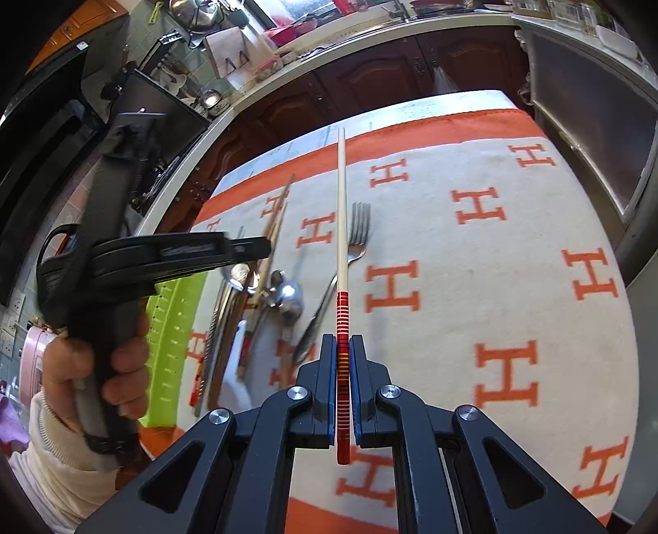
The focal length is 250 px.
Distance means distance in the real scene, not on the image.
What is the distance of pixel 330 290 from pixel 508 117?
0.330 metres

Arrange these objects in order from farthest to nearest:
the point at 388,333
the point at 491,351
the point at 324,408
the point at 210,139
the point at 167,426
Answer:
1. the point at 210,139
2. the point at 167,426
3. the point at 388,333
4. the point at 491,351
5. the point at 324,408

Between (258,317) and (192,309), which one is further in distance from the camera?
(192,309)

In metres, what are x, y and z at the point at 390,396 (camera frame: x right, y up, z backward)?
(0.016, -0.035, -0.071)

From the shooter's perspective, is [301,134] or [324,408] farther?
[301,134]

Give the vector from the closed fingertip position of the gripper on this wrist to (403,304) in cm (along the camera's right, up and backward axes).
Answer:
(4.8, 1.8, -6.4)

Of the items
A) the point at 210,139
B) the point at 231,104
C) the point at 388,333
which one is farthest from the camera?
the point at 231,104

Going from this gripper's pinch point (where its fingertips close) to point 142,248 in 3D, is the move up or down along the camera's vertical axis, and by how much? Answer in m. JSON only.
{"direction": "up", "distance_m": 0.052}

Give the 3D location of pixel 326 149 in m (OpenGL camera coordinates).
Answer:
(-0.023, 0.216, -0.371)

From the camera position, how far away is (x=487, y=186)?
0.203m

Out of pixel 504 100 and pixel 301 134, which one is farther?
pixel 301 134

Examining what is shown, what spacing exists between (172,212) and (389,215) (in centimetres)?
61.9

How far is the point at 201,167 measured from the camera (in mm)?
655

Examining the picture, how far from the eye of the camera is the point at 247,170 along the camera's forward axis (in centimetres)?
50.6

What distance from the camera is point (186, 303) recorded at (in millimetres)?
318

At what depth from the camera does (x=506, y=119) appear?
229 mm

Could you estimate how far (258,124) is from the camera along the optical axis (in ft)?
2.753

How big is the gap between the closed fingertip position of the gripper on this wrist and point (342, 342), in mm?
17

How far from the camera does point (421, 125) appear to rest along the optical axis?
11.57 inches

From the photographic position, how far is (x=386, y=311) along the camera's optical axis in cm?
19.8

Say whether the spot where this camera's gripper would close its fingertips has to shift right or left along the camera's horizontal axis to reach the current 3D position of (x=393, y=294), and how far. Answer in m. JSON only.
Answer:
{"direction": "right", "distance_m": 0.042}

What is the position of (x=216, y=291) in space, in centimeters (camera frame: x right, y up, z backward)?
(-17.5, -1.3, -32.8)

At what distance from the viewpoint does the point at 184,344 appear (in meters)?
0.302

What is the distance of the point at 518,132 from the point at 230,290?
421mm

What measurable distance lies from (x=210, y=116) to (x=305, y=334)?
3.694ft

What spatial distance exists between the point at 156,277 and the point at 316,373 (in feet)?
0.312

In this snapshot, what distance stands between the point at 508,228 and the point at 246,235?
0.334 metres
